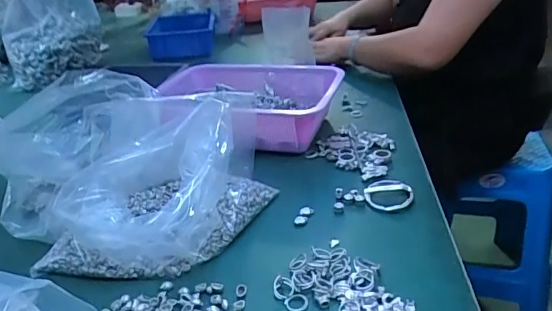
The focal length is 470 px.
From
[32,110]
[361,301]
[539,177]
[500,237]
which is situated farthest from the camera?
[500,237]

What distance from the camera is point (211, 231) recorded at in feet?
1.700

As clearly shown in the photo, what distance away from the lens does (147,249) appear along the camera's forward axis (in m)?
0.478

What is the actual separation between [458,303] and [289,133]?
32.8cm

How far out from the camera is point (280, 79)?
835mm

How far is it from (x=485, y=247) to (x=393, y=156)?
98.6 cm

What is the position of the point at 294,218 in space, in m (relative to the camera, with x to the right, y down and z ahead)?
(0.023, 0.076, 0.566)

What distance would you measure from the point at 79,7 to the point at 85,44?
10.0cm

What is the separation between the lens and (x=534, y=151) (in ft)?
3.404

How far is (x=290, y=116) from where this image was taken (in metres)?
0.641

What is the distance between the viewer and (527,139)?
103.8 centimetres

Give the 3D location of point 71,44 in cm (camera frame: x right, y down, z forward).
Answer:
(-47.4, -25.8, 108.6)

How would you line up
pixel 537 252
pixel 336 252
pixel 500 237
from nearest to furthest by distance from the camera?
pixel 336 252, pixel 537 252, pixel 500 237

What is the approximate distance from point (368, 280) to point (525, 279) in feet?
2.998

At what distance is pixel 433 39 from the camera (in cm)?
93.5

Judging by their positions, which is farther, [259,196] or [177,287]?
[259,196]

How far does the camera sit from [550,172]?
103.3cm

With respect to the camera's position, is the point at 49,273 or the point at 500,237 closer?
the point at 49,273

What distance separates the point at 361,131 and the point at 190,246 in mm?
341

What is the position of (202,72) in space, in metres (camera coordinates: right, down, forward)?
(-0.131, -0.148, 0.837)

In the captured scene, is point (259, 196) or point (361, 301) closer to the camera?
point (361, 301)

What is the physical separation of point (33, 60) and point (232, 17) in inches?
20.24

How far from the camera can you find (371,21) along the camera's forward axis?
1.058m
